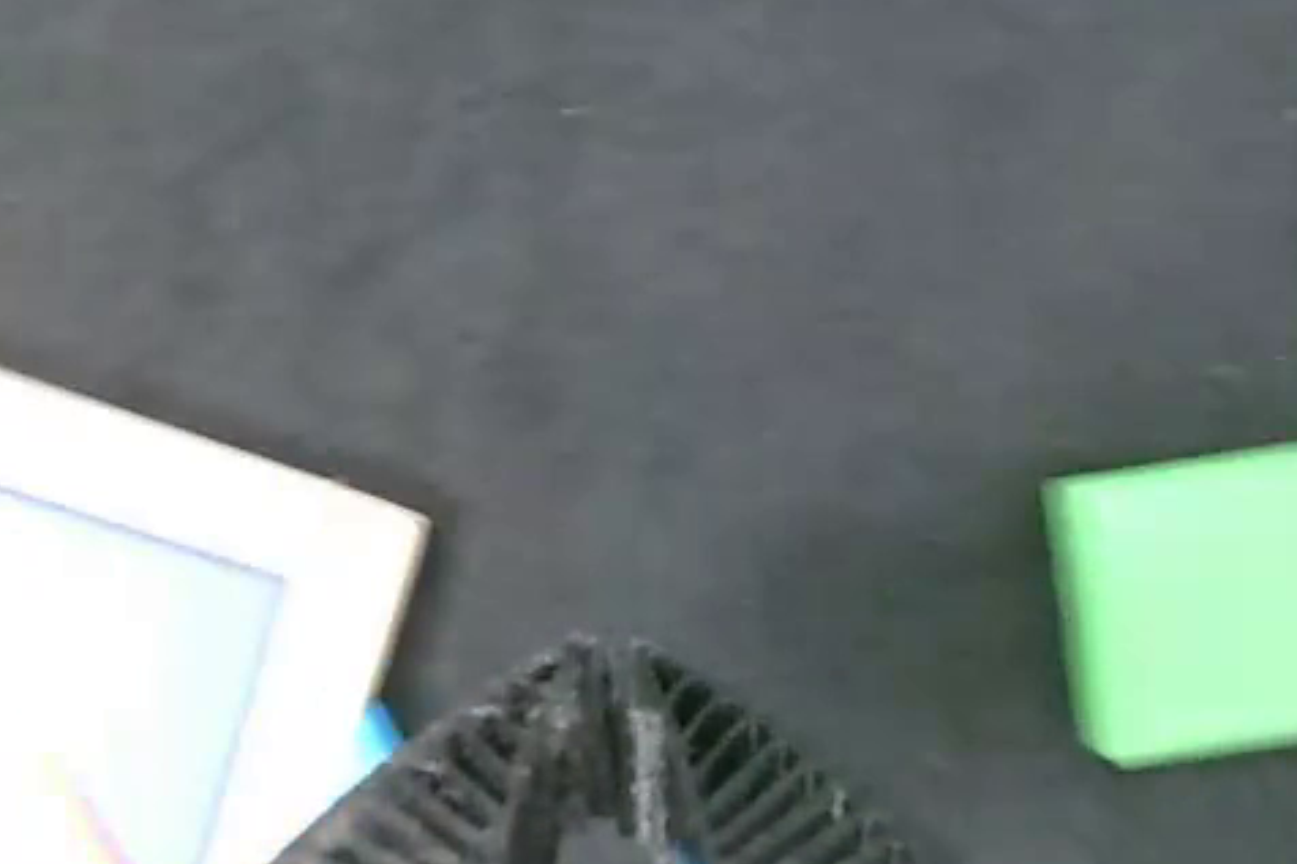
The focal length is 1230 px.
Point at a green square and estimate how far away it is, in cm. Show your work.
Position in the image: (1219, 598)
Edges: (1203, 456), (1244, 753)
Span in the image = sqrt((1244 - 1203)**2 + (753 - 456)**2) = 300 px
True span ~ 3.7 cm
Depth = focal length * true span / span in the image = 1230 * 3.7 / 300 = 15.2 cm
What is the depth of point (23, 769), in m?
0.148
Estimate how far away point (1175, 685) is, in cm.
15.2
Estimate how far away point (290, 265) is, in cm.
14.9
